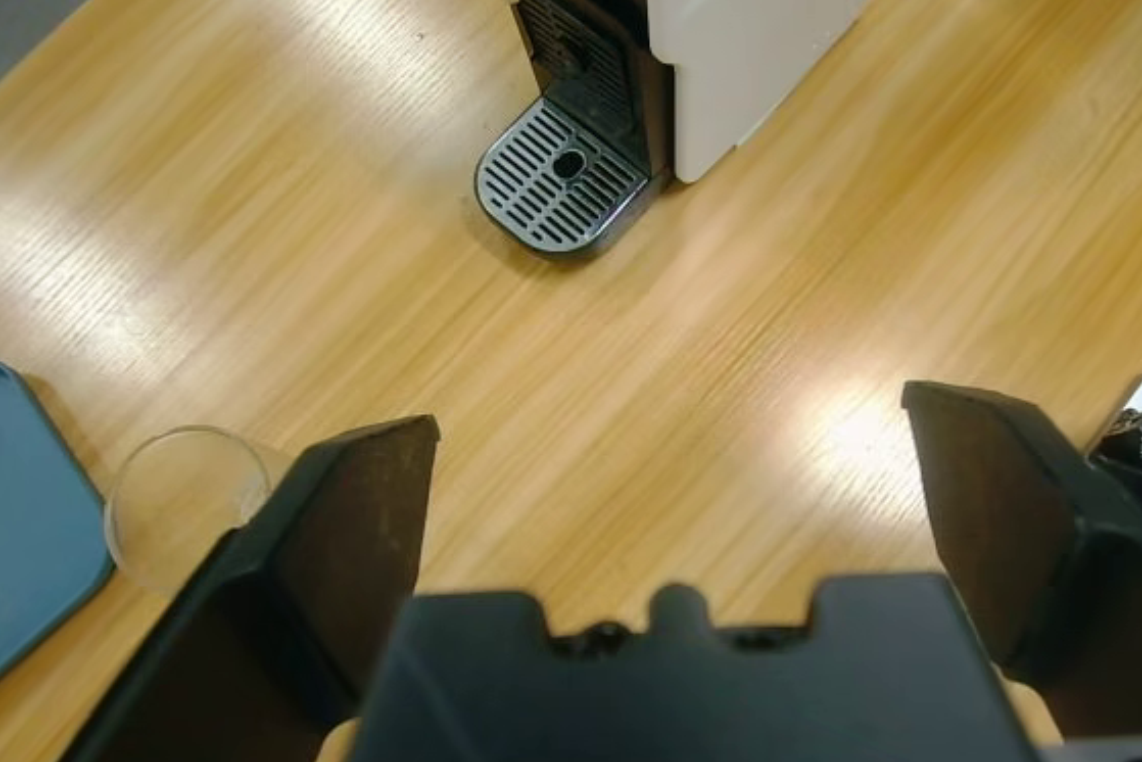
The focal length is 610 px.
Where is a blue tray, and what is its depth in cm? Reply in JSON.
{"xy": [52, 556], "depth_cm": 33.1}
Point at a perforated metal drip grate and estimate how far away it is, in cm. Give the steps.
Position in the image: (556, 186)
Edges: (499, 140), (607, 227)
Size in the image = sqrt((607 - 499)^2 + (227 - 140)^2) = 139 px
Real size ≈ 8.2 cm
Depth = focal length * real size / size in the image = 610 * 8.2 / 139 = 36.0 cm
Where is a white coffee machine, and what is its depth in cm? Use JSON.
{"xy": [664, 39], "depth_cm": 24.7}
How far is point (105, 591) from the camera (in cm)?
33.0
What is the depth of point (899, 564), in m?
0.332
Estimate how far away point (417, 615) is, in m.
0.057
